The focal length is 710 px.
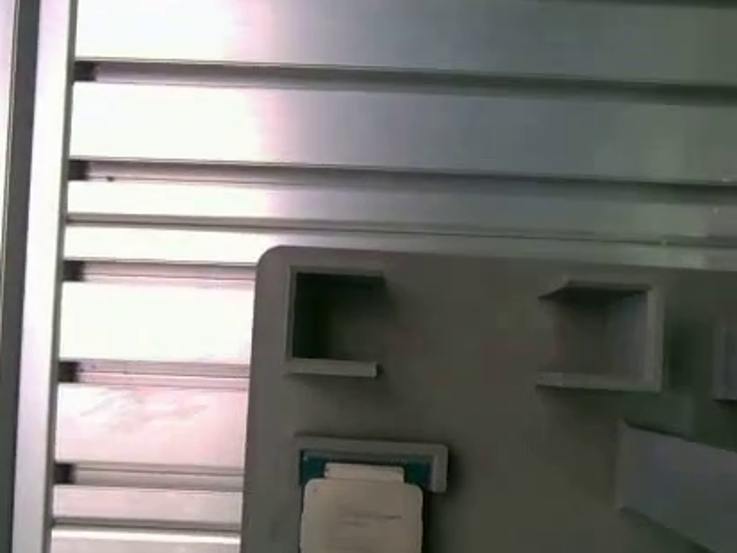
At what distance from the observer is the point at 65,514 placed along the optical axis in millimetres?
268

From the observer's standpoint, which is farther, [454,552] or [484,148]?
[484,148]

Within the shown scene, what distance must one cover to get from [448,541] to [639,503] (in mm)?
70

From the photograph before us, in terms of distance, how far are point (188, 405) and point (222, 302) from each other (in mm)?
42

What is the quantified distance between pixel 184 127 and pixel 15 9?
0.083m

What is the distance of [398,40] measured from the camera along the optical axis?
28.9cm

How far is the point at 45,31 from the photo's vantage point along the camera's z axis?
28.9cm

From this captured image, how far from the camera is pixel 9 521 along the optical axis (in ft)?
0.877

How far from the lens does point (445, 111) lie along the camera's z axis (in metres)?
0.286

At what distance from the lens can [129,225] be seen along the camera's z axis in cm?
28.1

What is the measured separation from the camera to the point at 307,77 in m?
0.288

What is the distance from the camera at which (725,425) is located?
26.6cm

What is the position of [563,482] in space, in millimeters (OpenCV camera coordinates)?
(74, 78, 263)

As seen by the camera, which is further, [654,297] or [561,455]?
[561,455]

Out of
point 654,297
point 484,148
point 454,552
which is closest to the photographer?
point 654,297

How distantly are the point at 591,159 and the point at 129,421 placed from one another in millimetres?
209

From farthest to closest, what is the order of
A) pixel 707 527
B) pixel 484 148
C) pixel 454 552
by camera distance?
pixel 484 148, pixel 454 552, pixel 707 527

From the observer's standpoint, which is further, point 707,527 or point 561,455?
point 561,455

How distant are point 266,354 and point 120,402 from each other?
6.2 centimetres

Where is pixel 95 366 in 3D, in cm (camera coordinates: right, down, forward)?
(-10.7, 3.6, 27.5)

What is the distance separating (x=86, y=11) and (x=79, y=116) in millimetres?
43

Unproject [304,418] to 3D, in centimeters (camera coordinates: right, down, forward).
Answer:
(-2.4, 5.4, 26.5)

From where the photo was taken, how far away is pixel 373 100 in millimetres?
286
